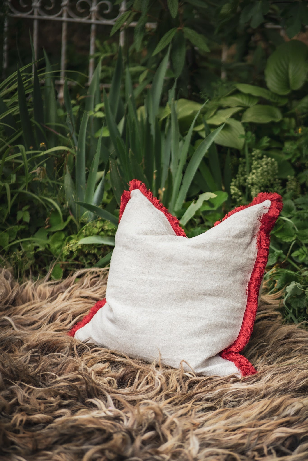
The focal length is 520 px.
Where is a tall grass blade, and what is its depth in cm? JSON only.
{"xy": [183, 160], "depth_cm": 159.3}
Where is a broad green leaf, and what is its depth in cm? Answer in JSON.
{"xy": [195, 166], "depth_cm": 161.1}
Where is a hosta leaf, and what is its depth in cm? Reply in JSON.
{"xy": [261, 93], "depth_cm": 182.1}
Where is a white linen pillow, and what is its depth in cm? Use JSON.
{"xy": [184, 286], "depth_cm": 118.1}
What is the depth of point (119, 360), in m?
1.207
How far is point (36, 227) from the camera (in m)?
1.673
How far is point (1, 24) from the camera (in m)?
2.132
